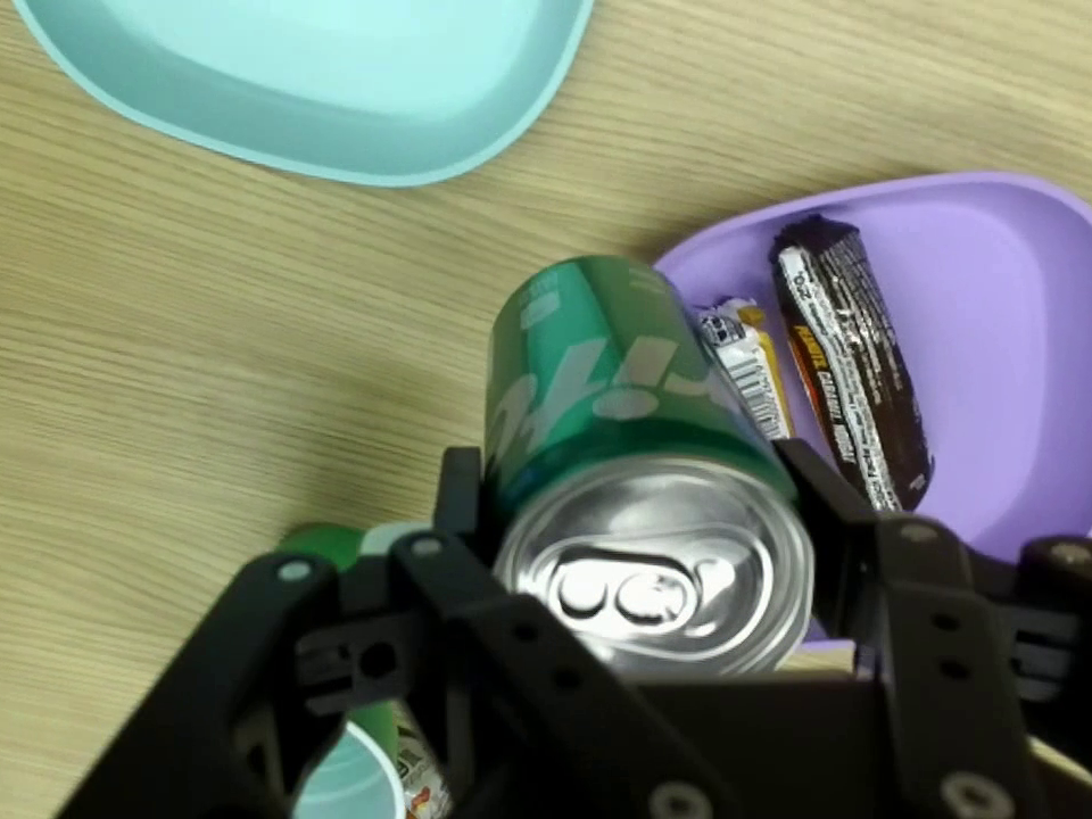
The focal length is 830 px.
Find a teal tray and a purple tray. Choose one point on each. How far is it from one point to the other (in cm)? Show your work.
Teal tray: pixel (329, 91), depth ~ 28.9 cm
Purple tray: pixel (1006, 296), depth ~ 30.9 cm
Offset across the image ~ 25.8 cm
Depth offset = 30.9 - 28.9 = 2.0 cm
Distance = sqrt(offset across the image**2 + depth offset**2) = sqrt(25.8**2 + 2.0**2) = 25.9 cm
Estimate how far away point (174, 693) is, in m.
0.092
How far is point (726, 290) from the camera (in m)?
0.312
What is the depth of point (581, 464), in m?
0.132
